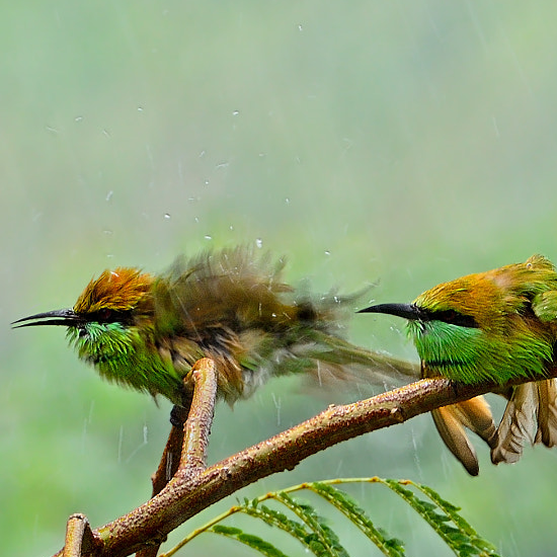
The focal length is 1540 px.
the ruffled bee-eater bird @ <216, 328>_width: 67 millimetres.
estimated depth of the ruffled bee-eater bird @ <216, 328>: 595 millimetres.
